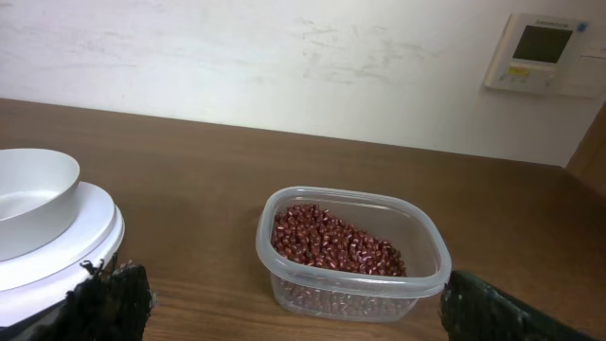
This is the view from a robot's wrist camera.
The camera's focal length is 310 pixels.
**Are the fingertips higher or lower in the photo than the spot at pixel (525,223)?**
lower

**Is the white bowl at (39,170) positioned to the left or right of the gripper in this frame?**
left

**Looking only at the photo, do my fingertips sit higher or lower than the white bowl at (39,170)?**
lower

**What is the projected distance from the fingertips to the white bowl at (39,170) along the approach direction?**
8.0 in

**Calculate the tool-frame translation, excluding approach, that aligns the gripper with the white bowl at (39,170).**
10.3 in left, 2.2 in down

